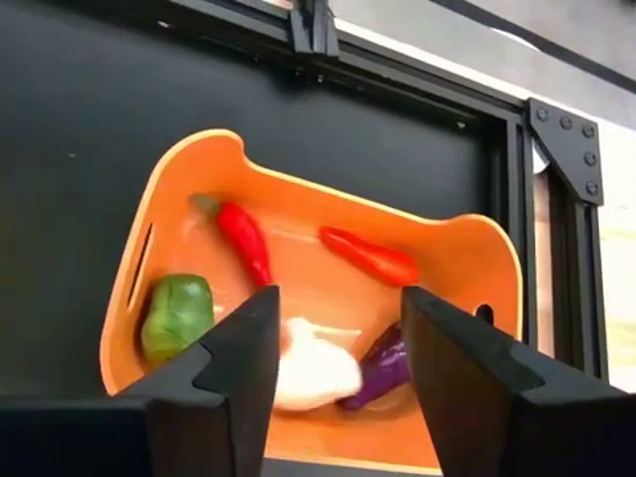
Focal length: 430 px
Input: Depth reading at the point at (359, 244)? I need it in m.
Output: 0.215 meters
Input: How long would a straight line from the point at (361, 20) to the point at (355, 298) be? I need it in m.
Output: 0.175 meters
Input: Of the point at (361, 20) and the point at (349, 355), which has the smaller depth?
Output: The point at (349, 355)
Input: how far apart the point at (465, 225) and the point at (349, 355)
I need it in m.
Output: 0.078 meters
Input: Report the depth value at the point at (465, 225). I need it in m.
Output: 0.193 meters
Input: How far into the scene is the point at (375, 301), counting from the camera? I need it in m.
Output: 0.222 meters
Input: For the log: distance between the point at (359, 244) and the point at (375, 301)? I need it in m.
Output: 0.031 meters
